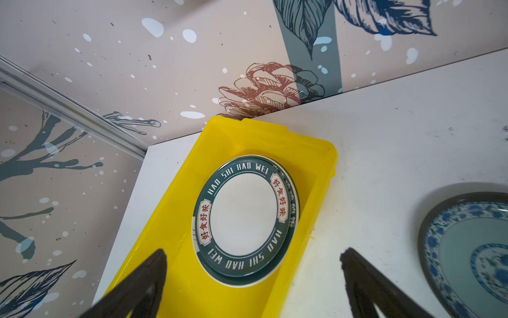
You're trying to reach the yellow rectangular plastic bin at (316, 154). Move left or right?
A. left
B. right
B. right
Determine the axial distance between the fingertips and the yellow rectangular plastic bin at (316, 154).
A. 154 mm
B. 64 mm
C. 99 mm
D. 41 mm
A. 154 mm
